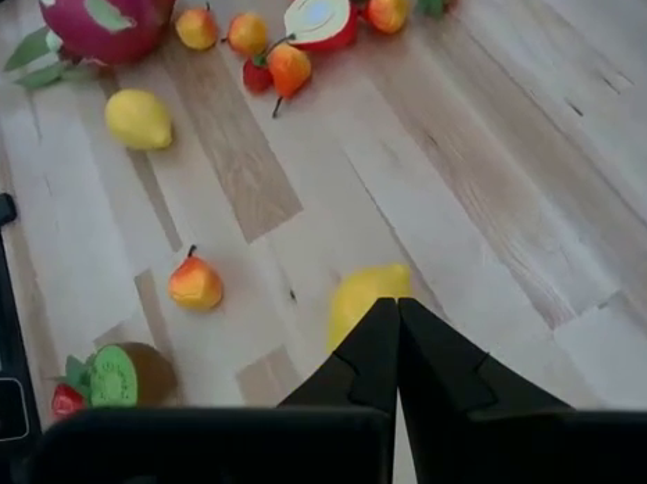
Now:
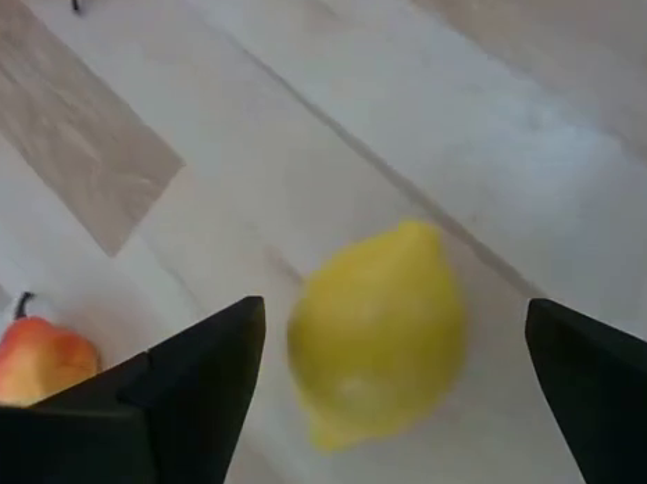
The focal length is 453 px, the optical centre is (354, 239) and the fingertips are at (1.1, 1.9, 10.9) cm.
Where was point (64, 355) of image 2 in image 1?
[212, 282]
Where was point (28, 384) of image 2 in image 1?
[195, 289]
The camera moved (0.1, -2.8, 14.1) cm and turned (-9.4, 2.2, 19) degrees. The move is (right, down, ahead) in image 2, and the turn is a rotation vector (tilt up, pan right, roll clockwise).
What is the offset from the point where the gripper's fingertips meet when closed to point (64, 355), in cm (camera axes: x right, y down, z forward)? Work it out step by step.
In image 1: (212, 282)
Lens distortion: small
Corrected for the turn = (212, 282) rotated by (9.4, -2.2, -19) degrees = (204, 256)
Shift in x = 204 − 64 = 140 px
Pixels from centre = 204 − 354 = -150 px
Depth = (focal length × move right − pixels from centre × move ahead) / shift = (453 × 0.1 − (-150) × 14.1) / 140 = (45.3 − (-2115)) / 140 = 2160.3 / 140 = 15.4 cm
Right of the camera = (x − centre x) × depth / focal length = (64 − 354) × 15.4 / 453 = -9.9 cm
Down from the camera = (y − centre y) × depth / focal length = (355 − 239) × 15.4 / 453 = 3.9 cm
Offset = (right, down, depth) − fingertips = (-9.9, 3.9, 15.4) − (1.1, 1.9, 10.9) = (-11.0, 2.0, 4.5) cm
Between the fingers? no
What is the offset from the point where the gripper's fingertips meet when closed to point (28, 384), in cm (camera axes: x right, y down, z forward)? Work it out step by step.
In image 1: (195, 289)
Lens distortion: small
Corrected for the turn = (195, 289) rotated by (9.4, -2.2, -19) degrees = (191, 268)
Shift in x = 191 − 28 = 163 px
Pixels from centre = 191 − 354 = -163 px
Depth = (focal length × move right − pixels from centre × move ahead) / shift = (453 × 0.1 − (-163) × 14.1) / 163 = (45.3 − (-2298.3)) / 163 = 2343.6 / 163 = 14.4 cm
Right of the camera ≈ -10.5 cm
Down from the camera ≈ 4.7 cm
Offset = (right, down, depth) − fingertips = (-10.5, 4.7, 14.4) − (1.1, 1.9, 10.9) = (-11.6, 2.8, 3.5) cm
Between the fingers? no
